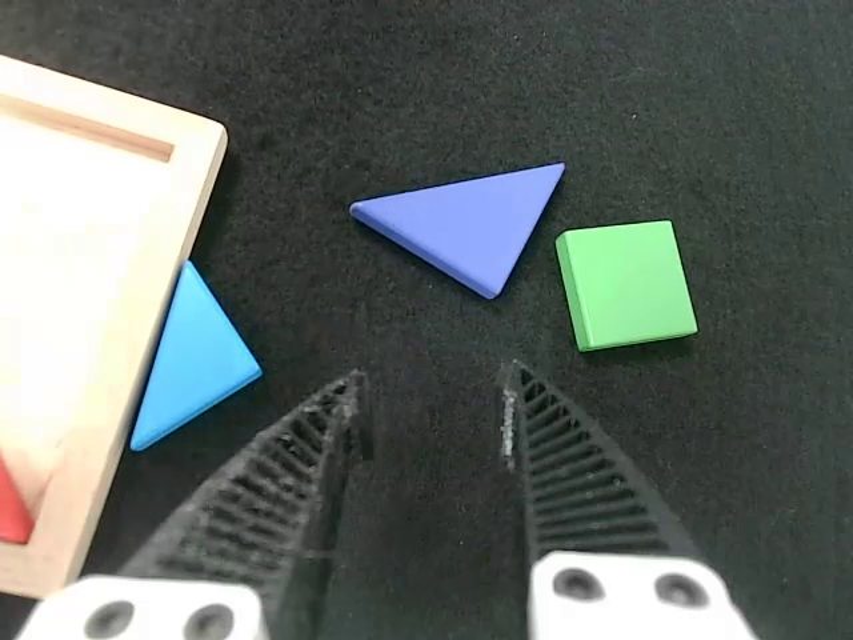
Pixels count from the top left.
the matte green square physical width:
4 cm
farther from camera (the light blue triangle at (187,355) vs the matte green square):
The matte green square
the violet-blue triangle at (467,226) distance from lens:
17 cm
